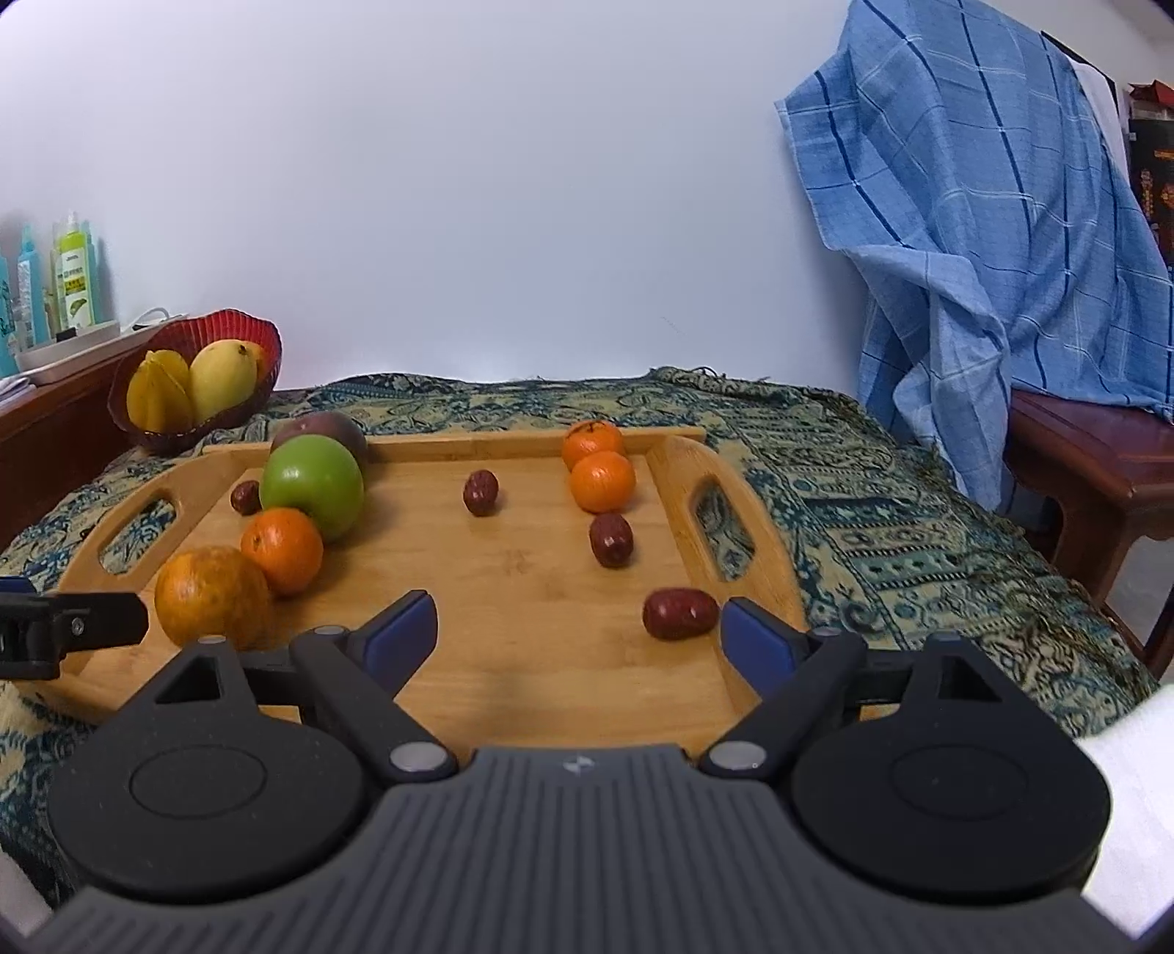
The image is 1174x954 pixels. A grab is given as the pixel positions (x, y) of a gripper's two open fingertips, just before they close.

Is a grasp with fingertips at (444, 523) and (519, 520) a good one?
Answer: No

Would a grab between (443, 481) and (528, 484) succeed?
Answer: No

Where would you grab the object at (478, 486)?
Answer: [[445, 503], [516, 500]]

